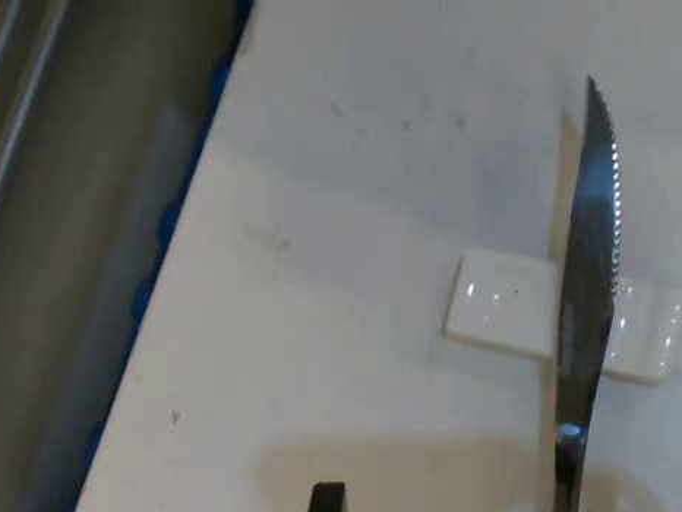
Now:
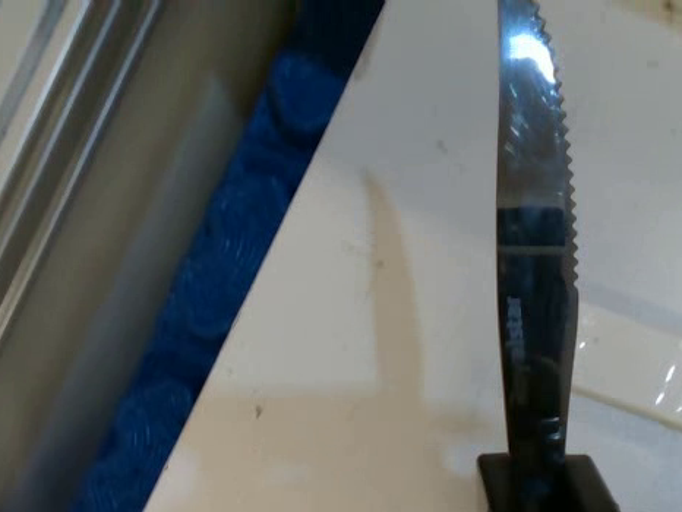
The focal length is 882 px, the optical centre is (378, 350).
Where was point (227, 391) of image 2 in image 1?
[141, 402]
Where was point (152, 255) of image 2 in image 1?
[109, 288]
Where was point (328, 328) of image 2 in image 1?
[239, 321]
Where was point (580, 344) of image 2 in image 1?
[499, 299]
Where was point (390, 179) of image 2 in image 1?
[285, 153]
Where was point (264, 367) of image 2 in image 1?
[177, 372]
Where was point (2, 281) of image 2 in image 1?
out of view
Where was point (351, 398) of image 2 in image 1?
[271, 393]
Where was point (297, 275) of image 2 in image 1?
[201, 269]
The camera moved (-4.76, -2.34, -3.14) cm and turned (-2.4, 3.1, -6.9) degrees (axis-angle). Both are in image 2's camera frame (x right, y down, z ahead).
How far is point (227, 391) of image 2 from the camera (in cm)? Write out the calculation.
Match in image 1: (141, 402)
Lens distortion: small
Corrected for the turn = (141, 402) rotated by (2.4, -3.1, 6.9) degrees = (87, 333)
Disparity in x = 87 - 227 = -140 px
Pixels from centre = 87 - 378 = -291 px
Depth = (focal length · move right - pixels from centre · move ahead) / disparity = (882 · (-4.76) - (-291) · (-3.14)) / (-140) = (-4198.32 - 913.74) / (-140) = -5112.06 / (-140) = 36.5 cm
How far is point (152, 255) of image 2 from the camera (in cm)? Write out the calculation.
Match in image 1: (109, 288)
Lens distortion: small
Corrected for the turn = (109, 288) rotated by (2.4, -3.1, 6.9) degrees = (67, 214)
Disparity in x = 67 - 152 = -85 px
Pixels from centre = 67 - 378 = -311 px
Depth = (focal length · move right - pixels from centre · move ahead) / disparity = (882 · (-4.76) - (-311) · (-3.14)) / (-85) = (-4198.32 - 976.54) / (-85) = -5174.86 / (-85) = 60.9 cm
